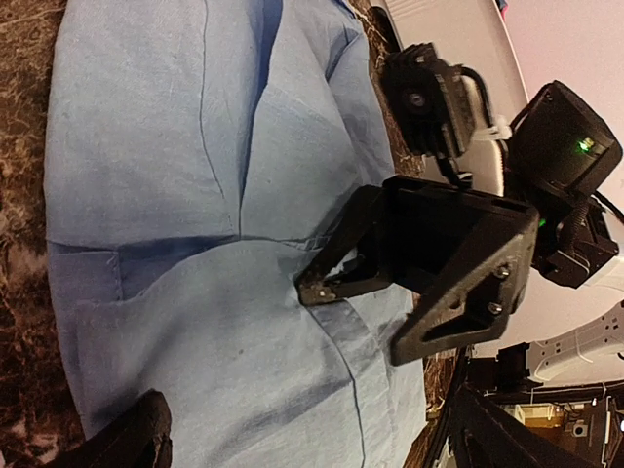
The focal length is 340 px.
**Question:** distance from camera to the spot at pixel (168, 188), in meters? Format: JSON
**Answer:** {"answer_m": 0.112}

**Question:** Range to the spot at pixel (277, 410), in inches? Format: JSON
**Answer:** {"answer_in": 5.5}

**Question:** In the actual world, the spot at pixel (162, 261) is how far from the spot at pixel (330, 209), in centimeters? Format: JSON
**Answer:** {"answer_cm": 10.4}

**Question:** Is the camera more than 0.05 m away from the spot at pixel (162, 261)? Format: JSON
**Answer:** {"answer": true}

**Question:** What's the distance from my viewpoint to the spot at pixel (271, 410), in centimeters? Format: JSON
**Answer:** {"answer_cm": 13.7}

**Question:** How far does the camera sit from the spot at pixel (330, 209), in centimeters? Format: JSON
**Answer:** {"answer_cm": 18.7}

